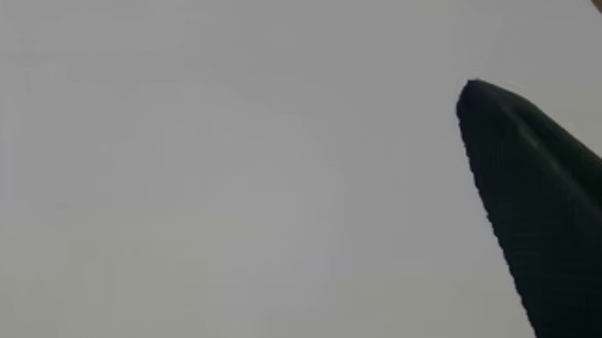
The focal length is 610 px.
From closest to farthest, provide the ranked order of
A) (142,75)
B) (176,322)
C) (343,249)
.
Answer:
(176,322) < (343,249) < (142,75)

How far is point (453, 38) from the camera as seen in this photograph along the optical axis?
0.414m

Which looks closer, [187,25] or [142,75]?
[142,75]

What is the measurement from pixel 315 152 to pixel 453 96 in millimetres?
104

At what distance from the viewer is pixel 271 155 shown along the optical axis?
1.003ft

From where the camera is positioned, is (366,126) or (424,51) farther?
(424,51)

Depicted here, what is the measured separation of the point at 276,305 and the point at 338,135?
4.31 inches

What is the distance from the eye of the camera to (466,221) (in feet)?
1.010

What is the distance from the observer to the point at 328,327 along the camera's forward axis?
25.1 centimetres

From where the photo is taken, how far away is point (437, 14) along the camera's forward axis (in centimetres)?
43.2

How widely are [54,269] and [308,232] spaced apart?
0.366ft

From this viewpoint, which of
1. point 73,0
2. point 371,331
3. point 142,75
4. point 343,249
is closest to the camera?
point 371,331

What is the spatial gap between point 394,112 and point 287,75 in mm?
62

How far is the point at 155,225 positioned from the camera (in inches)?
10.26

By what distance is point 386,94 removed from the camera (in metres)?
0.359

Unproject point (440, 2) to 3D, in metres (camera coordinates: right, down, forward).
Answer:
(0.096, -0.117, 0.443)

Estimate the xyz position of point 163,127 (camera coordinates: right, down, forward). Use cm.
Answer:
(-7.0, -2.1, 30.1)

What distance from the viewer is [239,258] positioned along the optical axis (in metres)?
0.261

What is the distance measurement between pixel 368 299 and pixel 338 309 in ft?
0.048

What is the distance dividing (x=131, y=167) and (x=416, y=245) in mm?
135

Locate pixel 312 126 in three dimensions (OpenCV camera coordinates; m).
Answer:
(0.005, -0.023, 0.328)

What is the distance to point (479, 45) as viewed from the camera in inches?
16.34
